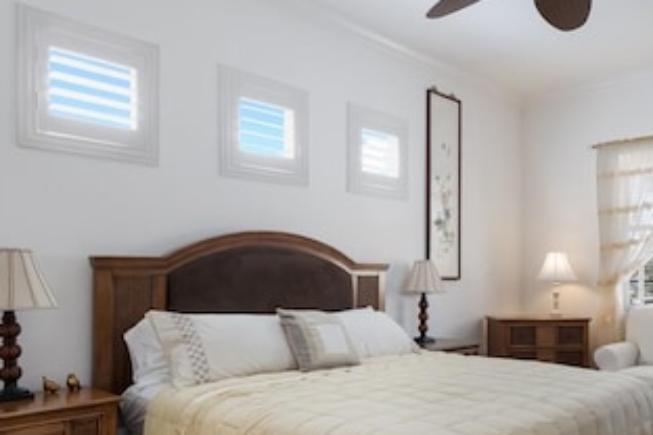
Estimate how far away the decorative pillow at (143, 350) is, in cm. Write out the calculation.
Endpoints: (142, 317), (155, 384)
Real size ≈ 34.0 cm
Size in pixels = √((155 - 142)² + (384 - 317)²) = 68 px
Focal length ≈ 600 px
Depth = focal length · real size / size in pixels = 600 · 34.0 / 68 = 300.0 cm
